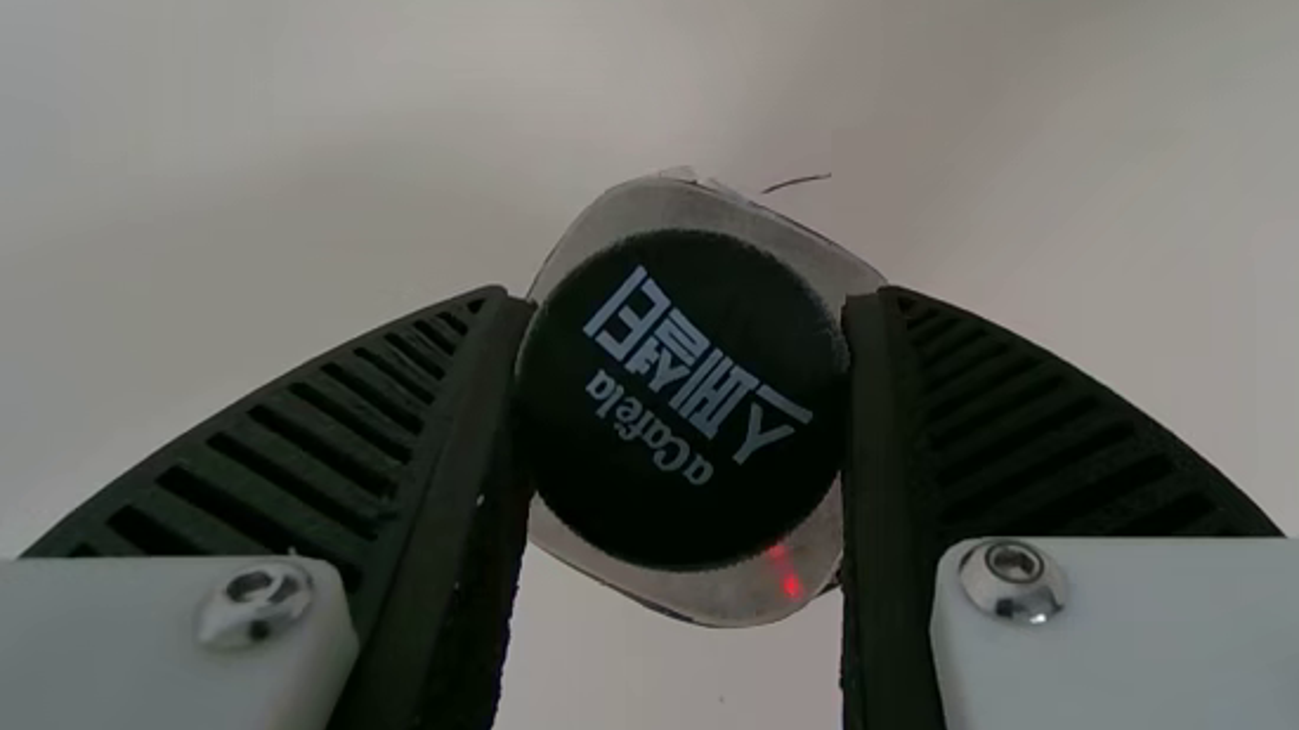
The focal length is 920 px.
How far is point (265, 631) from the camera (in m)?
0.064
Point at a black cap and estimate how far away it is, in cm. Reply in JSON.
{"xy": [679, 386], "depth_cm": 10.6}
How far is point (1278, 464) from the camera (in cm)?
27.8
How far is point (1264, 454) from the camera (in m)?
0.278
